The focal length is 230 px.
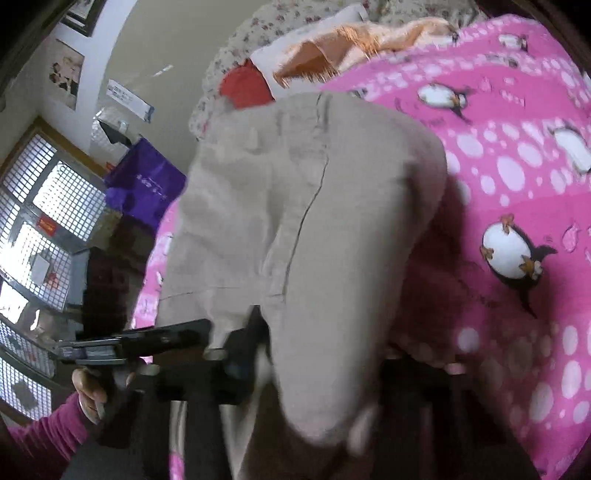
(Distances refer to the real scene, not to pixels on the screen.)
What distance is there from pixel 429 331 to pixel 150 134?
199.4 cm

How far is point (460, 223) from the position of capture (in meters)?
0.109

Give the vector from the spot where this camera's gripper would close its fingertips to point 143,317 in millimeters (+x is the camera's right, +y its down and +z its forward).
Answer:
(-383, 122, 315)

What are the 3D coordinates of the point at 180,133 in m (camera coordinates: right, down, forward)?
(-0.870, -0.870, 1.321)

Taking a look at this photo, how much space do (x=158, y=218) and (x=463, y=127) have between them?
2.730 ft

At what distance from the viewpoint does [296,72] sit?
0.453 m

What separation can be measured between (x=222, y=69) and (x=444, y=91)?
2.911 ft

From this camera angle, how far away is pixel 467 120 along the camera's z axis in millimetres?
109

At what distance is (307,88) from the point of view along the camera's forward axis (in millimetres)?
485

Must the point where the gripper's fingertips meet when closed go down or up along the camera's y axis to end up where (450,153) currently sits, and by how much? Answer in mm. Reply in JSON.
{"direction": "up", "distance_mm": 102}

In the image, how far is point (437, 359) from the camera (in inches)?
3.78

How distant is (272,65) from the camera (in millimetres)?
491

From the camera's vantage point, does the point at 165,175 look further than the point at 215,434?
Yes

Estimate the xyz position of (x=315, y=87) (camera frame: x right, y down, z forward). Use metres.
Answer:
(0.041, -0.426, 0.473)

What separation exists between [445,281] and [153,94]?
1.711 metres

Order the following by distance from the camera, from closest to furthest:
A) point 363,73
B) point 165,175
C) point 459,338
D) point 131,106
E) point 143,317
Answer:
point 459,338 < point 363,73 < point 143,317 < point 165,175 < point 131,106

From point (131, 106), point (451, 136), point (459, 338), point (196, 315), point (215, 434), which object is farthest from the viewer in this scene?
point (131, 106)

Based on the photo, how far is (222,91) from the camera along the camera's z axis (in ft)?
2.050

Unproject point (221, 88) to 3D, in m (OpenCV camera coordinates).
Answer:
(-0.280, -0.584, 0.620)

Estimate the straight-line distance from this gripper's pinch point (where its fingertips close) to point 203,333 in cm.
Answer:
7.7

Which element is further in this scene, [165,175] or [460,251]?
[165,175]

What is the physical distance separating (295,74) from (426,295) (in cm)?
60.9

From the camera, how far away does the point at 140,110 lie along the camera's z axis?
43.64 inches

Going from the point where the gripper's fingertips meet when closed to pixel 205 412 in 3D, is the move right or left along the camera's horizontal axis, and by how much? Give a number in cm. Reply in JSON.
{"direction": "left", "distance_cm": 2.7}

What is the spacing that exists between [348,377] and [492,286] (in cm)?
9.8

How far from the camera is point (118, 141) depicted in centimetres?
136.8

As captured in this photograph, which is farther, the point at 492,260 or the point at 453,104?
the point at 453,104
